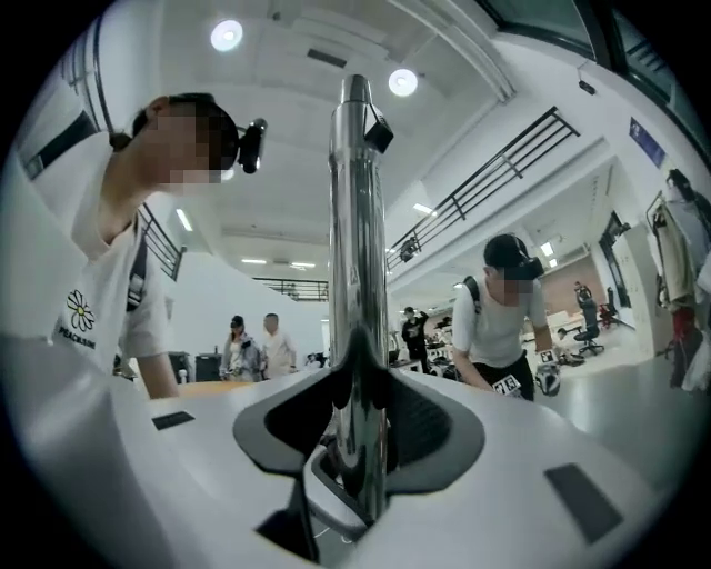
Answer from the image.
more distant of the point at 476,163 / the point at 446,180 - The point at 446,180
more distant of the point at 421,172 / the point at 476,165 - The point at 421,172
the point at 400,358 z distance from camera - 2.62 metres
Euclidean the point at 421,172–the point at 489,151 - 1.85 metres
camera range to the point at 489,151 - 2.26 metres
camera-to-point at 471,203 distance - 2.80 metres
3D distance between the point at 446,180 and the point at 476,165 - 0.82 metres
the point at 476,163 distance from the point at 471,203 - 0.90 metres
